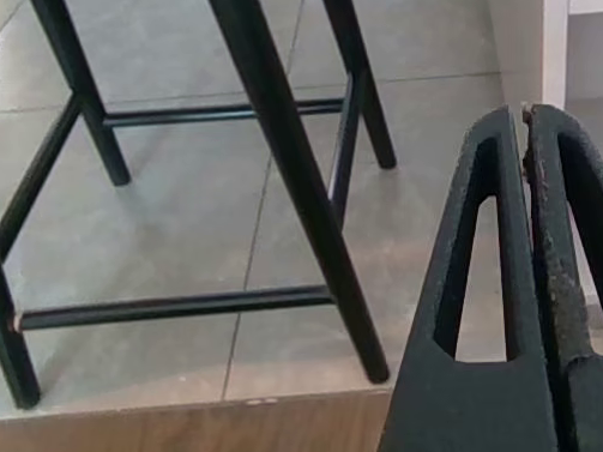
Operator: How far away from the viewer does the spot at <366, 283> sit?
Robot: 971 mm.
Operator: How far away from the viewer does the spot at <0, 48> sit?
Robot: 1575 mm.
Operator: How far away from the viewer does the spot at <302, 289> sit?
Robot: 805 mm.
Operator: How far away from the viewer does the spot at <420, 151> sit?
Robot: 1122 mm.
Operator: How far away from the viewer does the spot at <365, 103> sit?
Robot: 1021 mm.
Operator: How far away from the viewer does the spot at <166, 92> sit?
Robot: 1373 mm.
